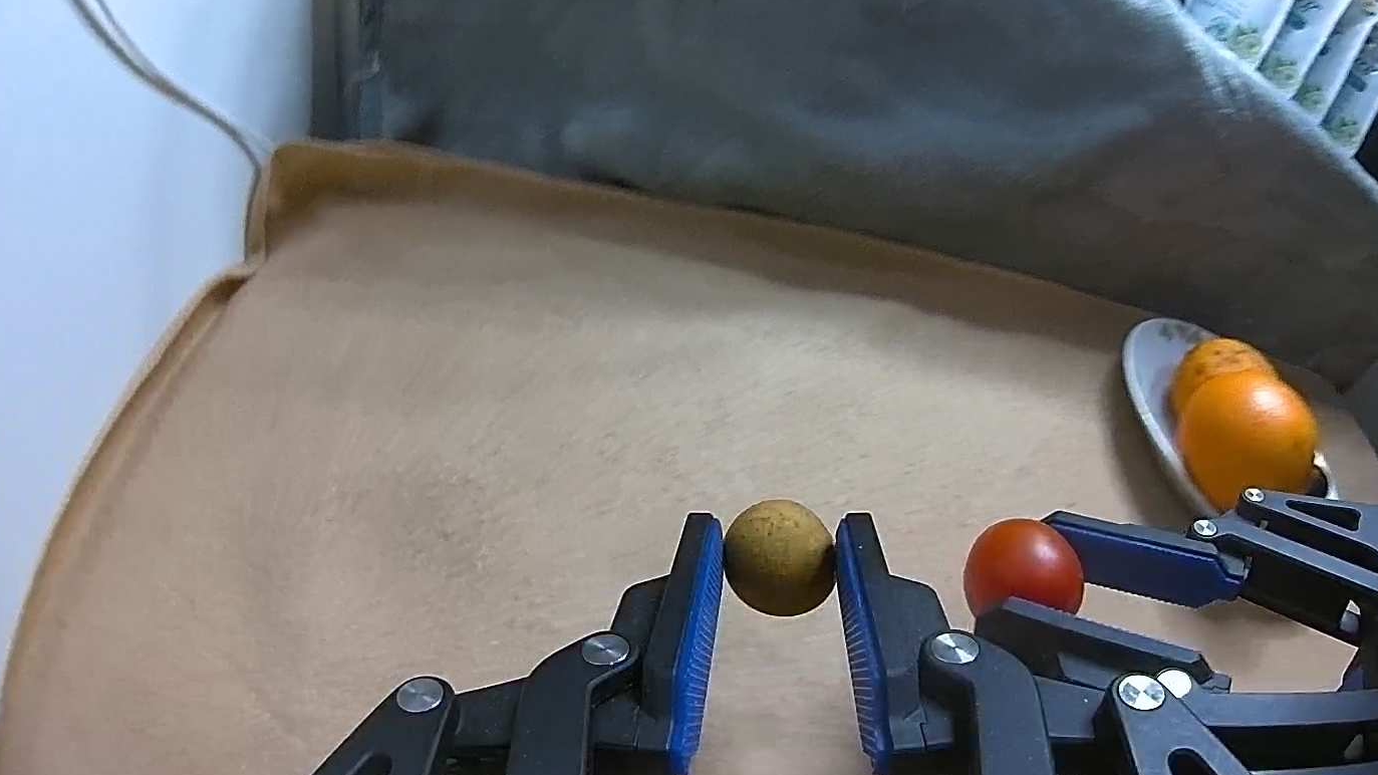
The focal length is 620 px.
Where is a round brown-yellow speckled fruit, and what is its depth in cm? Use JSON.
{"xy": [780, 557], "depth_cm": 11.4}
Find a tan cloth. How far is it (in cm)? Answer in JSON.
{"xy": [442, 430], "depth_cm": 18.4}
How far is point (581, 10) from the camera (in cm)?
22.6
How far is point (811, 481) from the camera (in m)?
0.214
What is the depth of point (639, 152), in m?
0.264
